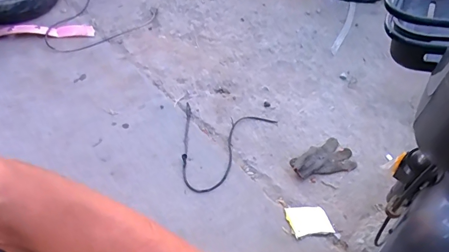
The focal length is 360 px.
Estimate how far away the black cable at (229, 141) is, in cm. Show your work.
Endpoints: (186, 122), (277, 122)
Actual size ~ 24.3 cm
Size in the image = 277 - 186 = 91 px
Depth = focal length * actual size / size in the image = 360 * 24.3 / 91 = 96.1 cm
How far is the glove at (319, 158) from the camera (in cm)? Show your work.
Endpoints: (298, 175), (351, 150)
Actual size ~ 15.5 cm
Size in the image = sqrt((351 - 298)**2 + (175 - 150)**2) = 59 px
Depth = focal length * actual size / size in the image = 360 * 15.5 / 59 = 94.6 cm
